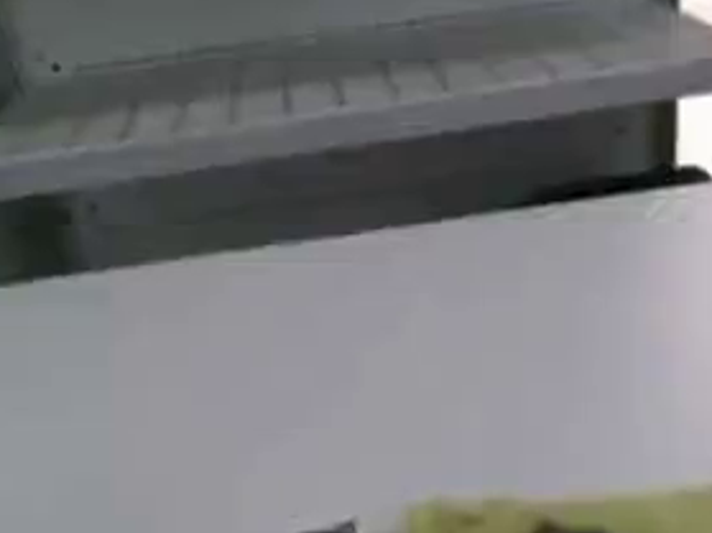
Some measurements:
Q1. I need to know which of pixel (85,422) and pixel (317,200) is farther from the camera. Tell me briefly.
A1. Looks like pixel (317,200).

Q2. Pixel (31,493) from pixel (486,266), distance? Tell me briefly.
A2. approx 20.9 cm

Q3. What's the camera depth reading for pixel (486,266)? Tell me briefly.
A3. Approximately 38.0 cm.

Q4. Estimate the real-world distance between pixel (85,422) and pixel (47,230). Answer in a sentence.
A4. That's roughly 96.2 cm.

